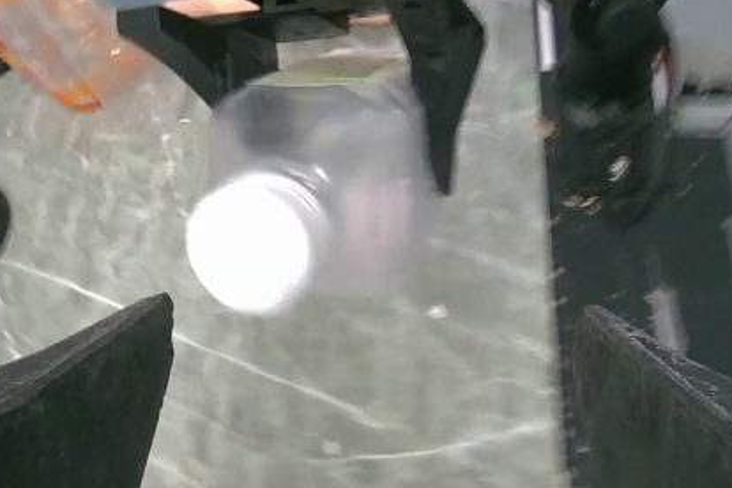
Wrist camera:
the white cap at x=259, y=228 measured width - 39 millimetres
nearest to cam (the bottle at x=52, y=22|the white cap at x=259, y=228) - The white cap
